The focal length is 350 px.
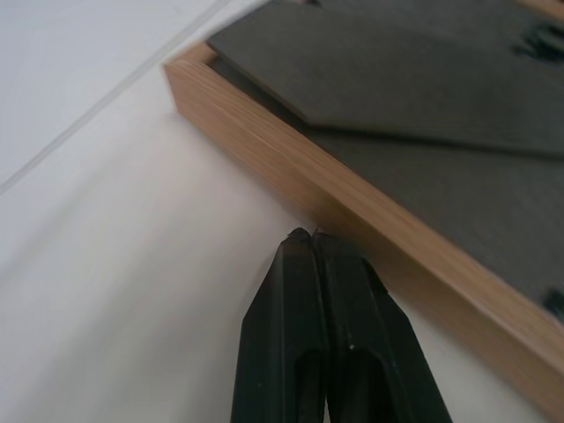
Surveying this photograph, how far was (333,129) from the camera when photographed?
0.095 m

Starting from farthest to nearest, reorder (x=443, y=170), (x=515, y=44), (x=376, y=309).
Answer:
(x=515, y=44) → (x=443, y=170) → (x=376, y=309)

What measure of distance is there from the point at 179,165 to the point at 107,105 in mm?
49

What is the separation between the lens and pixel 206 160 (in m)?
0.123

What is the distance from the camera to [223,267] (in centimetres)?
10.4

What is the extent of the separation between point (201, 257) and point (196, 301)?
13 mm

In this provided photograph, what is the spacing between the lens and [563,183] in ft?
0.308

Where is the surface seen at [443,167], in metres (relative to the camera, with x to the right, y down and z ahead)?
(0.043, -0.012, 0.093)

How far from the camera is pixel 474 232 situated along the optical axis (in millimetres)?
86

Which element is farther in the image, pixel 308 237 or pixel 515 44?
pixel 515 44

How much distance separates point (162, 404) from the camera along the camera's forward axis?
0.285ft

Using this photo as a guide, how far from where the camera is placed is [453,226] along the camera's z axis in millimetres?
86

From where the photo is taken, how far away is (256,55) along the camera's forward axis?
102 millimetres

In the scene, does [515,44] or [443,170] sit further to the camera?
[515,44]

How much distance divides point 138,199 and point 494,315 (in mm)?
107

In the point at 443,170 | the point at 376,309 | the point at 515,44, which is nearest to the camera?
the point at 376,309

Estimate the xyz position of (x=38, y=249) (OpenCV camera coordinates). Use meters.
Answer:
(-0.077, 0.012, 0.109)

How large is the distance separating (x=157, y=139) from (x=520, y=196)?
119mm

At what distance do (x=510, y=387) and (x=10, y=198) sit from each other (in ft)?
0.537

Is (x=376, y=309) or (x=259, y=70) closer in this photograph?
(x=376, y=309)

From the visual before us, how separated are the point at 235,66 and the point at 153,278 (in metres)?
0.067

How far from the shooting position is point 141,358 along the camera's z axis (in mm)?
92

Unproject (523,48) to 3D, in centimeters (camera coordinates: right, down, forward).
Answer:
(9.9, -6.8, 14.0)
